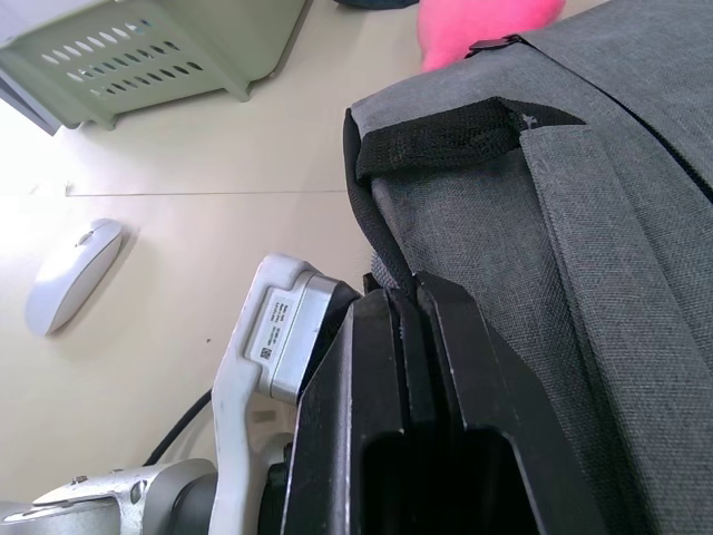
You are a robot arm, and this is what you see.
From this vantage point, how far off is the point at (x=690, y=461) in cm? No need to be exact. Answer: 7 centimetres.
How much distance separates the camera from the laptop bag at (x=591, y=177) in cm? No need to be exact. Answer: 10 centimetres.
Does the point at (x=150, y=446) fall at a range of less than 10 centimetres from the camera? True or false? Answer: False.
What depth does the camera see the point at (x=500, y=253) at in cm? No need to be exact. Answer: 11 centimetres.
